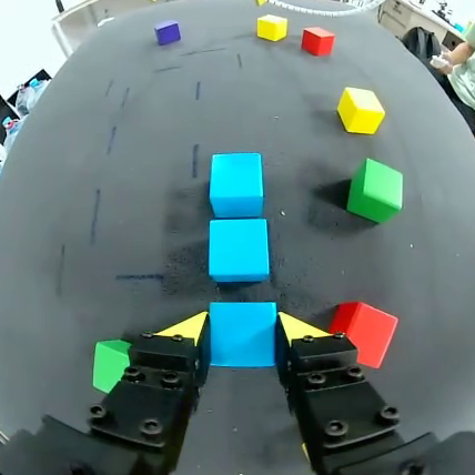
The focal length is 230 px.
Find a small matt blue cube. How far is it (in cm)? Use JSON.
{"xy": [238, 241], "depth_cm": 12.0}
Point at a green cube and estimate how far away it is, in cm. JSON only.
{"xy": [376, 188], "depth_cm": 12.8}
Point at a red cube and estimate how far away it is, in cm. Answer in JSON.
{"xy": [316, 41], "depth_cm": 20.8}
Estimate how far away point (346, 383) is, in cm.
5.6
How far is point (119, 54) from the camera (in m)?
0.251
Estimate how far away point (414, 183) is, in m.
0.163
